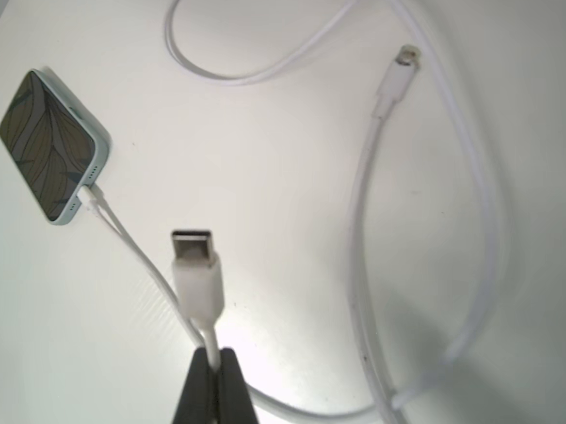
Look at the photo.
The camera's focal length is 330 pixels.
camera to the spot at pixel (18, 316) distance pls
Options: 13.1 cm | 23.1 cm | 7.4 cm
Answer: 23.1 cm
How far into the scene is the spot at pixel (451, 309), counting from the camera?
Options: 6.6 cm | 14.5 cm
Answer: 14.5 cm
Say whether the spot at pixel (81, 164) is located less than 40 cm from the camera that shot this.
Options: No | Yes
Answer: Yes
what depth is the spot at pixel (440, 80) at
Options: 124.8 cm | 62.1 cm | 30.9 cm | 15.4 cm
Answer: 15.4 cm
How far off is the spot at pixel (405, 303) from whoever took this picture?
Options: 15.0 cm | 9.6 cm | 6.2 cm | 4.0 cm
Answer: 15.0 cm
How far away from the viewer does the spot at pixel (266, 308) sit?
Options: 34.5 cm | 16.7 cm | 147.0 cm | 71.2 cm
Answer: 16.7 cm
distance camera the spot at pixel (64, 68)
Options: 25.8 cm | 117.4 cm | 250.5 cm | 55.0 cm
Answer: 25.8 cm
How far is it from the spot at pixel (64, 68) over to the spot at pixel (18, 316)?
Options: 28.9 cm | 14.6 cm | 20.6 cm | 10.4 cm
Answer: 20.6 cm
